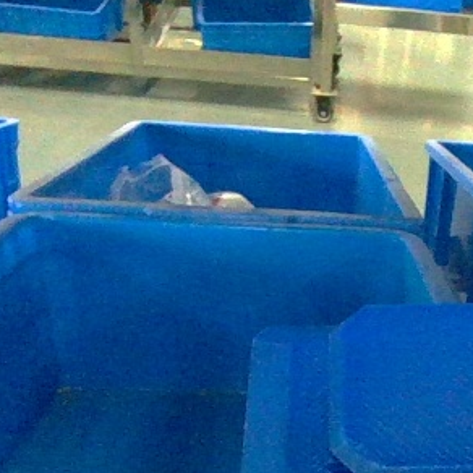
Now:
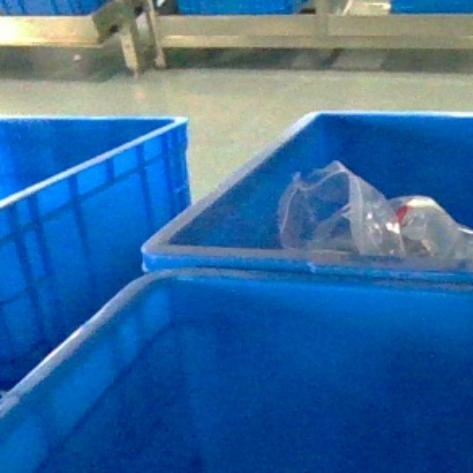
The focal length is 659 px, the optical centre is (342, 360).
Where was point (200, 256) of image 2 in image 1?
[58, 203]
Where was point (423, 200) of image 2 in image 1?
[232, 194]
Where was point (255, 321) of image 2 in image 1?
[102, 251]
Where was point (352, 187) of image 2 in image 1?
[173, 179]
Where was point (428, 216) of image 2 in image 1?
[236, 204]
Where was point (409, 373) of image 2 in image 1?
[219, 288]
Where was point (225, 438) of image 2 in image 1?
[78, 348]
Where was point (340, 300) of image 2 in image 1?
[167, 234]
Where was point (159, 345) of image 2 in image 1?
[27, 266]
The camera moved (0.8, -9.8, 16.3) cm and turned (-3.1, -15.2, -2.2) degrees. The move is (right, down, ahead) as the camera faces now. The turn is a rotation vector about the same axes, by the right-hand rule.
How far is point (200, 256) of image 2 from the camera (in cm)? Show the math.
Match in image 1: (58, 203)
Lens distortion: small
With the camera's turn undone = (58, 203) rotated by (3.1, 15.2, 2.2) degrees = (252, 170)
Shift in y = 170 - 256 = -86 px
Pixels from centre = 170 - 360 = -190 px
Depth = (focal length * move down - pixels from centre * move ahead) / shift = (659 * (-9.8) - (-190) * 16.3) / (-86) = (-6458.2 - (-3097)) / (-86) = -3361.2 / (-86) = 39.1 cm
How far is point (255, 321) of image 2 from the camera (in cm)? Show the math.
Match in image 1: (102, 251)
Lens distortion: small
With the camera's turn undone = (102, 251) rotated by (3.1, 15.2, 2.2) degrees = (290, 216)
Shift in y = 216 - 321 = -105 px
Pixels from centre = 216 - 360 = -144 px
Depth = (focal length * move down - pixels from centre * move ahead) / shift = (659 * (-9.8) - (-144) * 16.3) / (-105) = (-6458.2 - (-2347.2)) / (-105) = -4111 / (-105) = 39.2 cm
